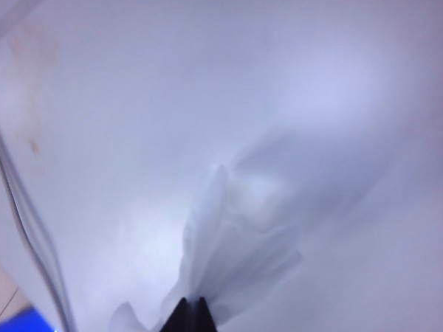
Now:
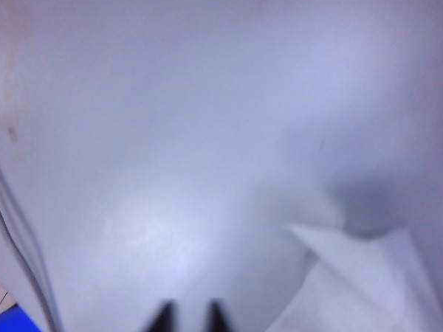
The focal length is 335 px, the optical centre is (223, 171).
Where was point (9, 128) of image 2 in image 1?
[30, 137]
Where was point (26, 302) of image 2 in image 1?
[39, 299]
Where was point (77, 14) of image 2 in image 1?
[97, 38]
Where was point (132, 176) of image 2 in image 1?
[142, 183]
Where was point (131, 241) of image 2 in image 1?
[139, 242]
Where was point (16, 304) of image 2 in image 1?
[27, 303]
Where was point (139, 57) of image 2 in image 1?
[151, 77]
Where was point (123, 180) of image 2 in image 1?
[134, 186]
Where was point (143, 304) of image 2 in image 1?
[149, 301]
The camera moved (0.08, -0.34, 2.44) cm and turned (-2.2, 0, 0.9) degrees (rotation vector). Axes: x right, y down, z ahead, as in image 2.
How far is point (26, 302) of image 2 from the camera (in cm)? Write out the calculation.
Same point in image 1: (39, 299)
Lens distortion: small
With the camera's turn undone = (39, 299) rotated by (2.2, 0, -0.9) degrees = (43, 287)
Parallax in x = 43 - 26 = 17 px
Pixels from centre = 43 - 223 = -180 px
Depth = (focal length × move right - pixels from centre × move ahead) / parallax = (335 × 0.08 - (-180) × 2.44) / 17 = (26.8 - (-439.2)) / 17 = 466 / 17 = 27.4 cm
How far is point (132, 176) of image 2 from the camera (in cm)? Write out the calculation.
Same point in image 1: (142, 183)
Lens distortion: small
With the camera's turn undone = (142, 183) rotated by (2.2, 0, -0.9) degrees = (142, 171)
Parallax in x = 142 - 132 = 10 px
Pixels from centre = 142 - 223 = -81 px
Depth = (focal length × move right - pixels from centre × move ahead) / parallax = (335 × 0.08 - (-81) × 2.44) / 10 = (26.8 - (-197.64)) / 10 = 224.44 / 10 = 22.4 cm
